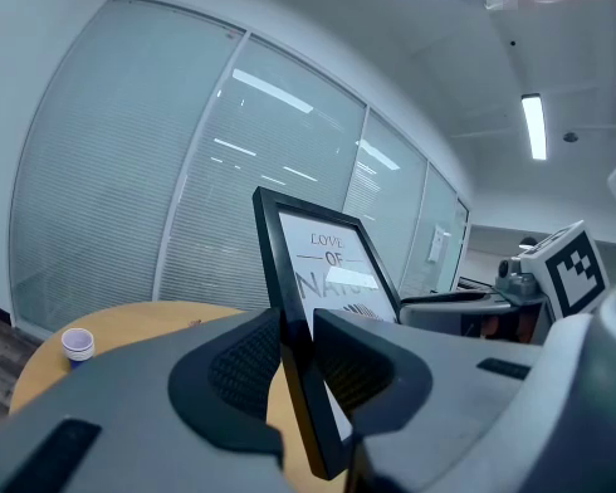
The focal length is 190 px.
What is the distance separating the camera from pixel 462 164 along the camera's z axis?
99.59 inches

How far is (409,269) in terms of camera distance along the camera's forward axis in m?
2.106

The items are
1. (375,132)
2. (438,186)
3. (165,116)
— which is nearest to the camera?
(165,116)

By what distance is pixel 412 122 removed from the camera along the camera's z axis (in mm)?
1711

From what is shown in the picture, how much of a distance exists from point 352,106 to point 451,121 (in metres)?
2.115

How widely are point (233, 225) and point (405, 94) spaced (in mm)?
2237

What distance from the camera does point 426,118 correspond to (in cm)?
183.0

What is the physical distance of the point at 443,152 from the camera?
7.013ft

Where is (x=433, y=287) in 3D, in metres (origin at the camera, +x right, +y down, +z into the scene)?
(1.847, 0.648, 2.565)

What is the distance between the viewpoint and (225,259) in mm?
1111

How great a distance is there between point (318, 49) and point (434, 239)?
2526mm

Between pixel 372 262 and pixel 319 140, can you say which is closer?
pixel 372 262

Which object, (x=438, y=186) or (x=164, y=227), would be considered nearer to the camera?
(x=164, y=227)

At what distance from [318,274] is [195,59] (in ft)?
4.601

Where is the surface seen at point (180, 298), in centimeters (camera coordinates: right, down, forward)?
(-77.1, 34.1, 102.2)

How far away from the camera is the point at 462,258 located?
3.013 m

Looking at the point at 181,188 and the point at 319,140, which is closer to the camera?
the point at 181,188

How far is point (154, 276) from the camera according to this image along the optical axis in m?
0.907

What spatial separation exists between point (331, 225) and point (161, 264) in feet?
3.717

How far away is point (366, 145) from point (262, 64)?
3.390ft

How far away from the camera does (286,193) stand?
1.196 metres

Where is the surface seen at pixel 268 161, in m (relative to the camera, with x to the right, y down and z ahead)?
(-0.248, -0.529, 1.089)

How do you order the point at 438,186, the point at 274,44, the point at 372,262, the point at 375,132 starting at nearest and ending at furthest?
1. the point at 372,262
2. the point at 274,44
3. the point at 375,132
4. the point at 438,186
